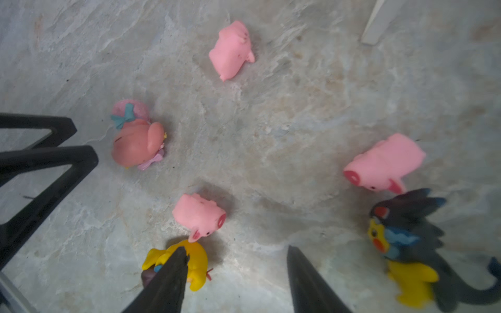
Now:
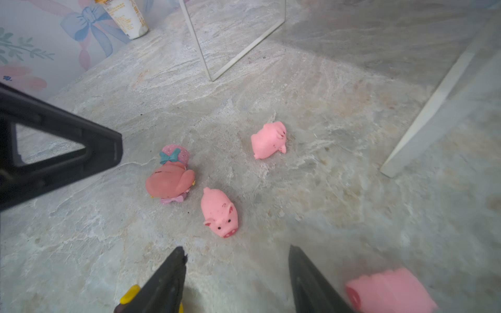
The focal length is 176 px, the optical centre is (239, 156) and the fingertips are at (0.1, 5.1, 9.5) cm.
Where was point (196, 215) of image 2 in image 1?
[182, 166]
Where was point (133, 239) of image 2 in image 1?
[131, 213]
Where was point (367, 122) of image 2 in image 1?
out of view
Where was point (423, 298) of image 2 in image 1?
[415, 152]
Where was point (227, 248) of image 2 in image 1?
[225, 184]
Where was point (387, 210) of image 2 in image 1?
[372, 83]
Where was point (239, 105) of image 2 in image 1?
[181, 20]
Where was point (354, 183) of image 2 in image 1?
[335, 67]
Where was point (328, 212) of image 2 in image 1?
[314, 110]
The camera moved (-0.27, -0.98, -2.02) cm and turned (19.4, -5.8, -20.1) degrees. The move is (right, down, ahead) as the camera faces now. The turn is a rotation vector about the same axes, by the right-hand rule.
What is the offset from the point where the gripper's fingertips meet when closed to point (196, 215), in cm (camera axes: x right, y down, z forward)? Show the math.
Same point in image 1: (182, 166)
Lens distortion: small
Without the rotation = (182, 166) rotated by (-19.4, 5.8, 20.1) degrees = (188, 208)
Shift in x = 188 − 196 = -8 px, too small to triangulate
Depth ≈ 20.1 cm
Right of the camera ≈ -4.9 cm
Down from the camera ≈ 6.3 cm
Offset = (right, down, depth) − fingertips = (-4.9, 6.3, 20.1) − (0.1, 5.1, 9.5) = (-5.0, 1.2, 10.6) cm
Is that point where the fingertips would close? no
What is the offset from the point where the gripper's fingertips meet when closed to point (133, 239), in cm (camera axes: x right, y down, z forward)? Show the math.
Same point in image 1: (131, 213)
Lens distortion: small, but non-square pixels can throw off triangulation
Depth ≈ 20.4 cm
Right of the camera ≈ -12.2 cm
Down from the camera ≈ 9.0 cm
Offset = (right, down, depth) − fingertips = (-12.2, 9.0, 20.4) − (0.1, 5.1, 9.5) = (-12.3, 3.9, 10.9) cm
Is that point where the fingertips would close? no
